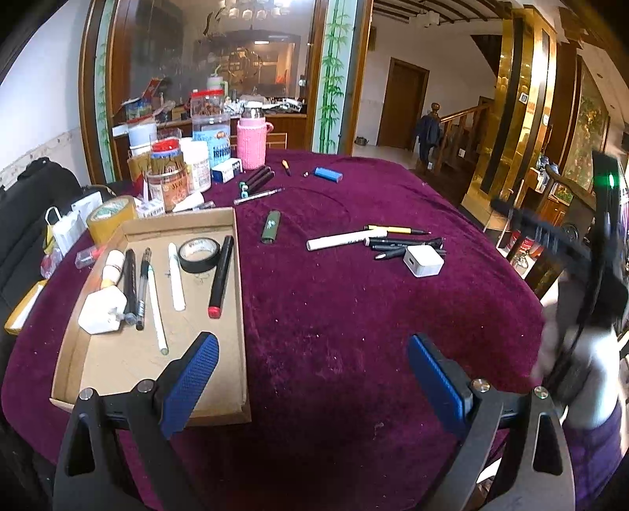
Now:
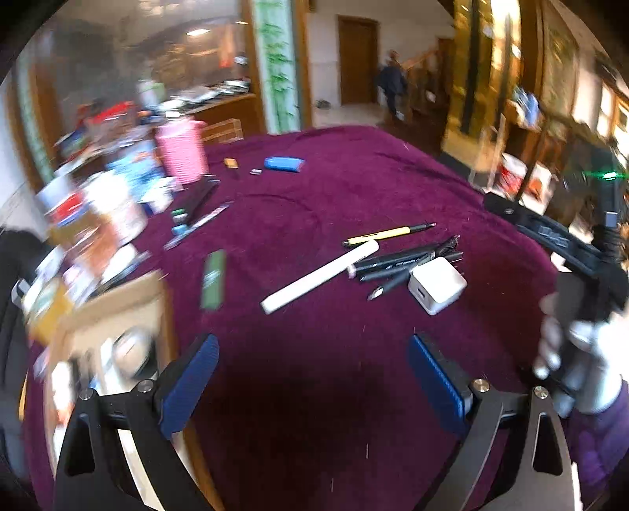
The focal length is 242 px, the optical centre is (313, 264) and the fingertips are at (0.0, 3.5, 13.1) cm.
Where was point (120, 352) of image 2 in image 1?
[187, 250]
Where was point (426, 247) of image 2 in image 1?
[420, 240]
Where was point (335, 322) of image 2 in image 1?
[351, 264]
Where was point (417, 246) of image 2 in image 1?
[414, 239]
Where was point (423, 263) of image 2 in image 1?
[415, 245]
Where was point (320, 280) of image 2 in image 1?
[346, 241]
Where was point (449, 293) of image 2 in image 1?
[430, 263]
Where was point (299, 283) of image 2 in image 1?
[331, 238]
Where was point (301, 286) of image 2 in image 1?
[332, 241]
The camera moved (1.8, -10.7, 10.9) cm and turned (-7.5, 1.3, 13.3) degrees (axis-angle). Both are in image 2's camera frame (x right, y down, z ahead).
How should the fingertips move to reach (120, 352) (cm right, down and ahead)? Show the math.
In image 1: (187, 250)
Lens distortion: too large to triangulate
Depth by eye ≈ 17.8 cm
Right of the camera ≈ -19.8 cm
Down from the camera ≈ 9.0 cm
Offset = (right, down, depth) - fingertips = (-19.8, 9.0, 17.8) - (0.0, 3.5, 13.1) = (-19.8, 5.5, 4.7) cm
Is that point where the fingertips would close? no
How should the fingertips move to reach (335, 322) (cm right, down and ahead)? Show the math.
In image 1: (351, 264)
Lens distortion: small
Corrected for the turn = (351, 264) rotated by (7.5, -1.3, -13.3) degrees = (341, 224)
Disparity in y = 224 - 322 = -98 px
Pixels from centre = 224 - 264 = -40 px
Depth = (focal length × move down - pixels from centre × move ahead) / disparity = (242 × (-10.7) - (-40) × 10.9) / (-98) = (-2589.4 - (-436)) / (-98) = -2153.4 / (-98) = 22.0 cm
Right of the camera ≈ 2.0 cm
Down from the camera ≈ 5.4 cm
Offset = (right, down, depth) - fingertips = (2.0, 5.4, 22.0) - (0.0, 3.5, 13.1) = (2.0, 1.9, 8.9) cm
Is that point where the fingertips would close? no
